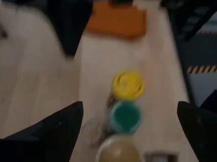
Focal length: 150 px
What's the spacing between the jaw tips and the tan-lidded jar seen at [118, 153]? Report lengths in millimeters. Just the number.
81

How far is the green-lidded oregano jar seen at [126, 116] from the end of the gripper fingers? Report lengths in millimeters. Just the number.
78

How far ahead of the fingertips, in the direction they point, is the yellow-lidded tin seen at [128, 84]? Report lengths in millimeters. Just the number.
91

